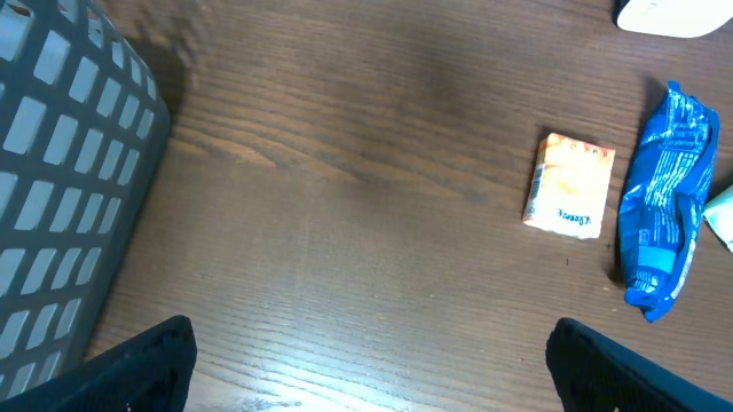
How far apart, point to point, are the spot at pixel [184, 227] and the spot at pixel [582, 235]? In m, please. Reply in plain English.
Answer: The distance is about 0.327 m.
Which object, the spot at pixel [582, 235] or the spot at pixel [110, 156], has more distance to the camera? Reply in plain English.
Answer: The spot at pixel [582, 235].
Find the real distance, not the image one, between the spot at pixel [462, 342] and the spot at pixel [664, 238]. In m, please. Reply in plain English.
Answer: Somewhere around 0.176 m.
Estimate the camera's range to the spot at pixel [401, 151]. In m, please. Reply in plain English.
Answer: 0.326 m.
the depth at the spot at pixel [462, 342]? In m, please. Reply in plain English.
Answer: Its depth is about 0.302 m.
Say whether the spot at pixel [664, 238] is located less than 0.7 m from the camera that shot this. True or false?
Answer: True
